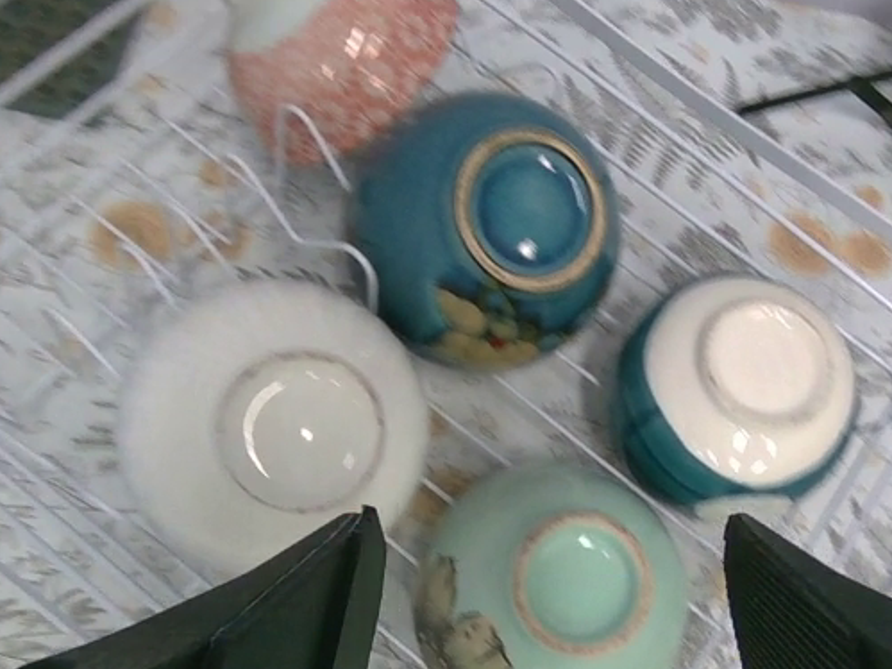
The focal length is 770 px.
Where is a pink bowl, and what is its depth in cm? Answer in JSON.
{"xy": [342, 52], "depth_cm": 31.1}
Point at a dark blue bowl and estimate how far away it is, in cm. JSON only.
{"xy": [487, 220], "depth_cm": 28.6}
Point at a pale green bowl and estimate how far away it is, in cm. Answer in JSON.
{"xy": [556, 598], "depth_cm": 27.5}
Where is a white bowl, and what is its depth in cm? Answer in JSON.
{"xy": [279, 424], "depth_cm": 25.0}
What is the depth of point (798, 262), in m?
0.439
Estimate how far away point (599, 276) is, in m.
0.313
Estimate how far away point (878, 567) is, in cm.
39.2
